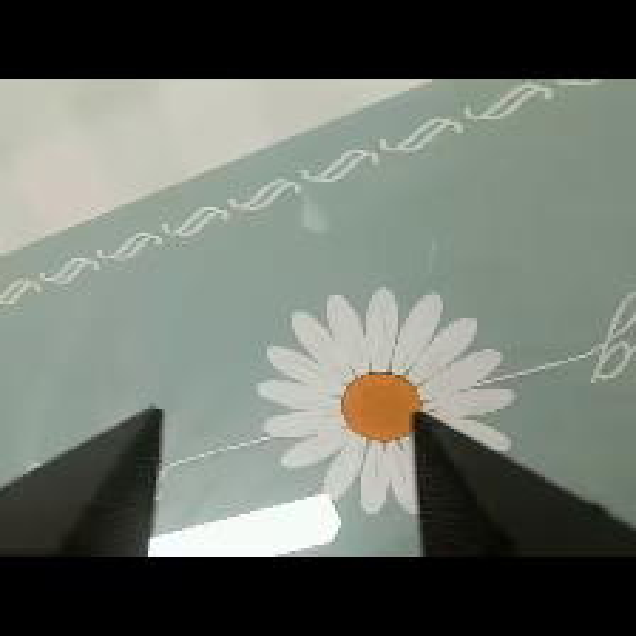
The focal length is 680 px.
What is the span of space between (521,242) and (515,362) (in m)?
0.055

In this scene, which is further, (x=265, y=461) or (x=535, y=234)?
(x=265, y=461)

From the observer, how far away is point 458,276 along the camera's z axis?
0.298 metres

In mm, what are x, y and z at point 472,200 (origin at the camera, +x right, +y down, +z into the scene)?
(74, -54, 285)

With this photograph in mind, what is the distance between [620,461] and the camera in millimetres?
317

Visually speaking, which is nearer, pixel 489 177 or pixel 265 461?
pixel 489 177

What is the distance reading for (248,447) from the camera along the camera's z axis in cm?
35.0

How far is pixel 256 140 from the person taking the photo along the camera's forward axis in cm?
29.1

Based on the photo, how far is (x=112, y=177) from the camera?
309 mm

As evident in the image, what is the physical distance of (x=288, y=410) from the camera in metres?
0.338

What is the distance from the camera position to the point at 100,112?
29.9 cm

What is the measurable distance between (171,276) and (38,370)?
95 millimetres

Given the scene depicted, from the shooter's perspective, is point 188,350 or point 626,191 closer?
point 626,191

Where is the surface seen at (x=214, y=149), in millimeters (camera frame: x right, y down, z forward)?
(-35, -78, 296)

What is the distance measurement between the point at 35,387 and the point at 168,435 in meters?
0.075

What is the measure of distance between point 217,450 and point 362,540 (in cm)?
9.0

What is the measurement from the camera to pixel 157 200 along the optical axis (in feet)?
1.015

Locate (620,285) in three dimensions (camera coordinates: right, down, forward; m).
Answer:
(0.137, -0.018, 0.288)

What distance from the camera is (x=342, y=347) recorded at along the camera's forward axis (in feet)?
1.050

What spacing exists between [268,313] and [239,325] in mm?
15

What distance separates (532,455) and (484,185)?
131 mm
